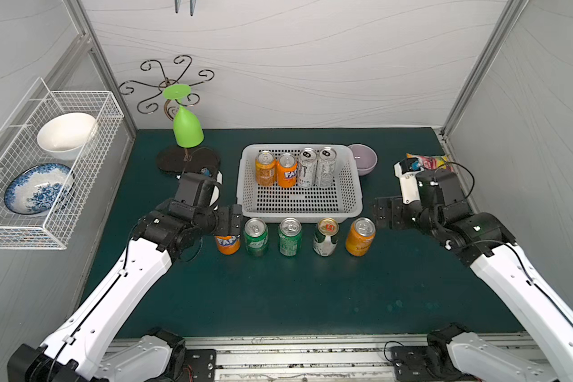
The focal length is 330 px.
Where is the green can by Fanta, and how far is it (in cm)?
(290, 228), 86.3 cm
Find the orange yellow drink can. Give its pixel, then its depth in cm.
(361, 232), 86.5 cm
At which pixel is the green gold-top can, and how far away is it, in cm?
(325, 242), 86.3 cm
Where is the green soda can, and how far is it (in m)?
(256, 229), 0.857 m
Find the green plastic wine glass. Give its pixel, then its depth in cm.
(188, 130), 93.8 cm
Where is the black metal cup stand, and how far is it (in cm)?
(202, 161), 113.3 cm
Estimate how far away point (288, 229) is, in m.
0.860
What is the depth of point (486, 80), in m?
1.065
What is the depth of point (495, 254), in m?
0.488
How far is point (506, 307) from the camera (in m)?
0.487
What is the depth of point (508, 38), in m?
0.962
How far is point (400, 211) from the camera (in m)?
0.684
